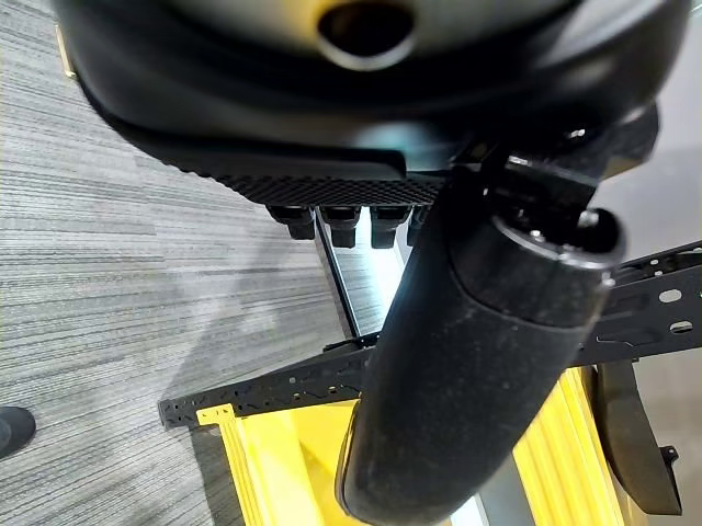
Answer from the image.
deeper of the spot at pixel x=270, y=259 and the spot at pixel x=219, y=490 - The spot at pixel x=270, y=259.
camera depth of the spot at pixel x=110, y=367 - 531 millimetres.
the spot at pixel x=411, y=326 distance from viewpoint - 60 millimetres.
